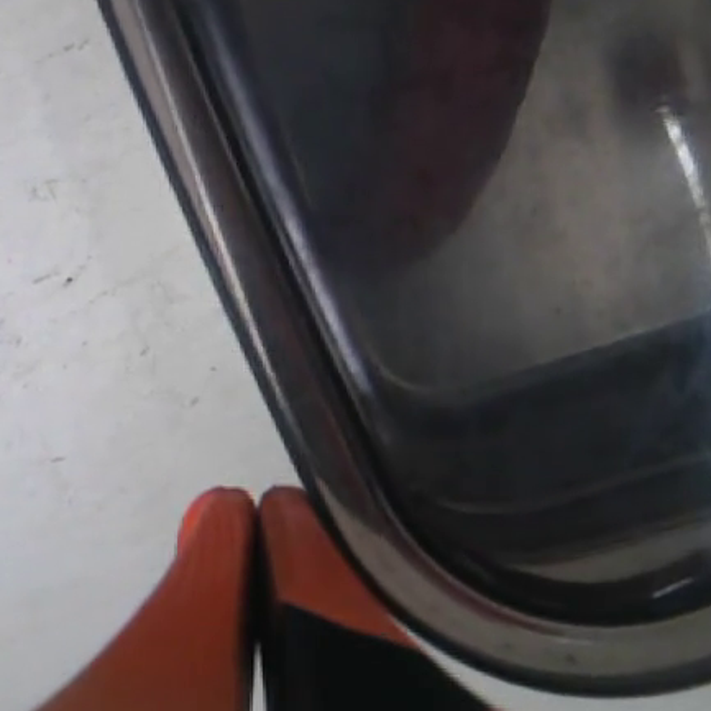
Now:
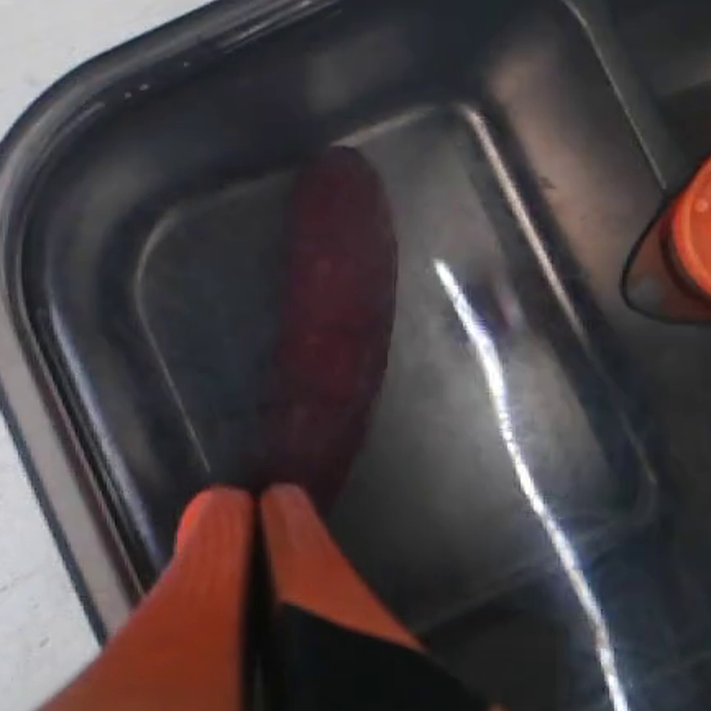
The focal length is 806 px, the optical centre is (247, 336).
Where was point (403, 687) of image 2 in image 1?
on the gripper
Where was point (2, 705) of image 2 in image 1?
[101, 409]
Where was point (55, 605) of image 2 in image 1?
[157, 314]
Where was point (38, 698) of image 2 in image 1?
[138, 406]
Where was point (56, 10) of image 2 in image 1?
out of view
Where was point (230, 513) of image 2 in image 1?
on the gripper
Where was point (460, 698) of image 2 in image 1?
on the gripper
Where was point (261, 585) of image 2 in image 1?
on the gripper
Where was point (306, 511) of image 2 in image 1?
on the gripper
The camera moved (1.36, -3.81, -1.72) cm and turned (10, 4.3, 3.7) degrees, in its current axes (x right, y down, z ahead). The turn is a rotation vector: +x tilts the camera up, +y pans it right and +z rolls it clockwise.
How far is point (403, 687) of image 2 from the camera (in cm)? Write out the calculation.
In image 1: it moves with the camera, so can't triangulate
Estimated depth ≈ 6.9 cm
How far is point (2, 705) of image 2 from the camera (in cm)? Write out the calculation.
In image 1: (101, 409)
Lens distortion: small
Corrected for the turn = (101, 409) rotated by (-10, -4.3, -3.7) degrees = (41, 569)
Disparity in y = 569 − 705 = -136 px
Pixels from centre = 569 − 336 = 233 px
Depth = (focal length × move down − pixels from centre × move ahead) / disparity = (806 × (-3.81) − 233 × (-1.72)) / (-136) = (-3070.86 − (-400.76)) / (-136) = -2670.1 / (-136) = 19.6 cm
